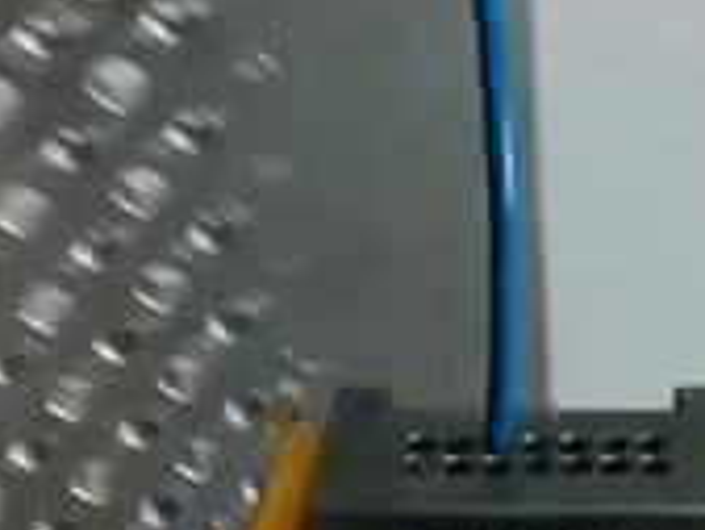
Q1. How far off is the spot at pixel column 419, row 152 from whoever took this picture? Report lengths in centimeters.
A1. 23.1 centimeters

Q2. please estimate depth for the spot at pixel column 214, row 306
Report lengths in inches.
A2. 9.4 inches

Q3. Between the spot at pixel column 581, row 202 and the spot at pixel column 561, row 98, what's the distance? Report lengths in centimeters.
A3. 2.9 centimeters

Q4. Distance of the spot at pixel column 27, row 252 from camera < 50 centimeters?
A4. yes

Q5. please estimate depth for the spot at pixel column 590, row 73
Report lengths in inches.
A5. 9.8 inches

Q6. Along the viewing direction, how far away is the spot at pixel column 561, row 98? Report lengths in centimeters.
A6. 24.9 centimeters

